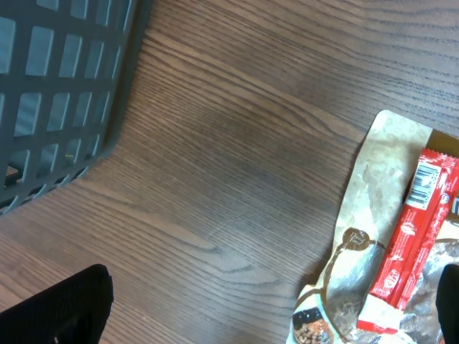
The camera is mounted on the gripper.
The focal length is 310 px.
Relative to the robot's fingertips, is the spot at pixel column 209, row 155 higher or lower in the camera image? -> higher
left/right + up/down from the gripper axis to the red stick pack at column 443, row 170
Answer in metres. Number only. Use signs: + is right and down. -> [0.122, 0.021]
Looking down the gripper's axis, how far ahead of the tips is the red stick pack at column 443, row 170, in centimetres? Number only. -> 12.4
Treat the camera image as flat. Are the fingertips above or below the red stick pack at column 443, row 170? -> below
